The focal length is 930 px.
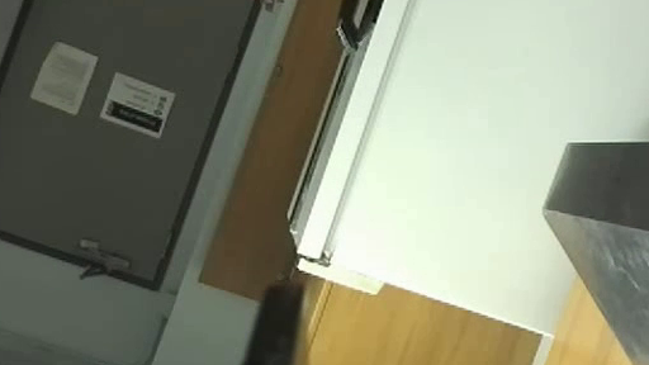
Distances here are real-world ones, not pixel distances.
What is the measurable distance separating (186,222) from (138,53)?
0.73 meters

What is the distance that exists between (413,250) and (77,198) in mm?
2564

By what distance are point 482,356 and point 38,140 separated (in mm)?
2217

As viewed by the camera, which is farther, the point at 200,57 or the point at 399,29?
the point at 200,57

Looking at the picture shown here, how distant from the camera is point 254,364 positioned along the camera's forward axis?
13.0 cm

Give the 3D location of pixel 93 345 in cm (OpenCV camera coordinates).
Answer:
(-92.5, 65.5, 377.0)

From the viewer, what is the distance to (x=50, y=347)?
3.76 meters

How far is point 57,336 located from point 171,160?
0.84 m

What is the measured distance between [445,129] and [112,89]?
259.2 cm

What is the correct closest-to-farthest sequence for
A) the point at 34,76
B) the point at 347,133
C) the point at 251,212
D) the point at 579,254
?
the point at 579,254 → the point at 347,133 → the point at 251,212 → the point at 34,76

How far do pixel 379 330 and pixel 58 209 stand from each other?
1875 millimetres

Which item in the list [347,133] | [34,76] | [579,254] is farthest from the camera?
[34,76]

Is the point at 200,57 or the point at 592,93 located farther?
the point at 200,57

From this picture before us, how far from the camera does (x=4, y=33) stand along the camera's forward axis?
3.90 m

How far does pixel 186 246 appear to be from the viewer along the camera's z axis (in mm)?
3850

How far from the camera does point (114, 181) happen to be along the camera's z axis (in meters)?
3.86

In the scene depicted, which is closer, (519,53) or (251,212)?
(519,53)

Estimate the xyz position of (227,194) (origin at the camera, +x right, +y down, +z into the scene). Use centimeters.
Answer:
(-34.3, 4.4, 332.9)

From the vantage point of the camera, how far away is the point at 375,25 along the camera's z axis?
1557 mm

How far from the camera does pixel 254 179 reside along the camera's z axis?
3.33m

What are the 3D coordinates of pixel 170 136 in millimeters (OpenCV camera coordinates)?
(-635, -191, 3893)

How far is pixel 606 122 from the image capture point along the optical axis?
1.59 metres

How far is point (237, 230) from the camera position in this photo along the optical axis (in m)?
3.31
